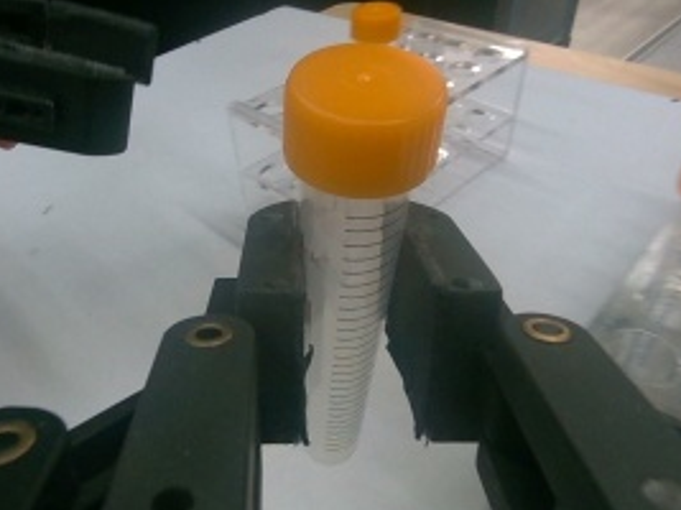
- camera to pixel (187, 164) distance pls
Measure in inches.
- 14.7 in
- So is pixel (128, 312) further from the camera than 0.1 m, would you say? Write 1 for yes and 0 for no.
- 1
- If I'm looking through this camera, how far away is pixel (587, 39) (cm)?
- 230.4 cm
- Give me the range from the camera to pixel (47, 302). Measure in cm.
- 27.7 cm
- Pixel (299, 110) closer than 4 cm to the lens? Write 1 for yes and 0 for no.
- 0
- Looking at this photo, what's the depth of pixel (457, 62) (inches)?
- 12.3 in
